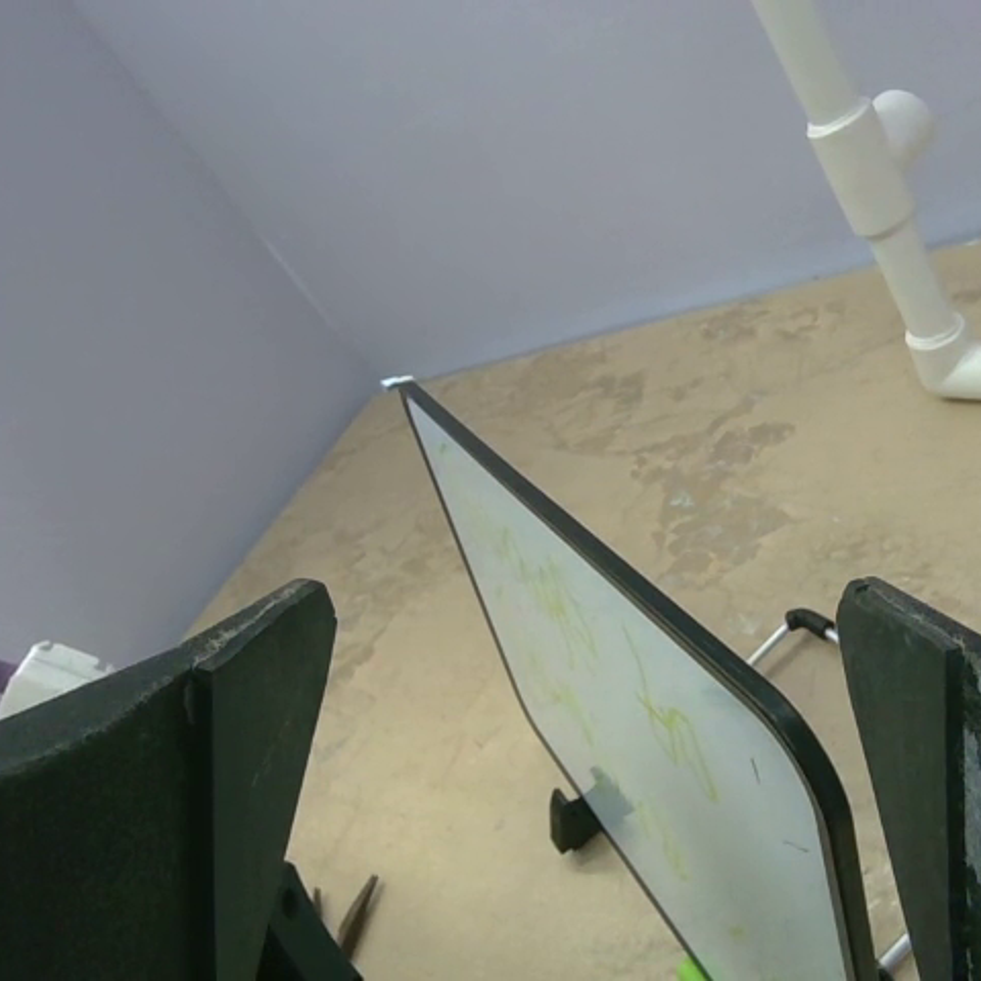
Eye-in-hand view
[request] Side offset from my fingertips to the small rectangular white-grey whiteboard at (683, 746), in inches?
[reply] 1.0 to the right
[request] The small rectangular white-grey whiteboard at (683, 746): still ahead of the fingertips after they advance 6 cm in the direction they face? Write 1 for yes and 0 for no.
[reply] 0
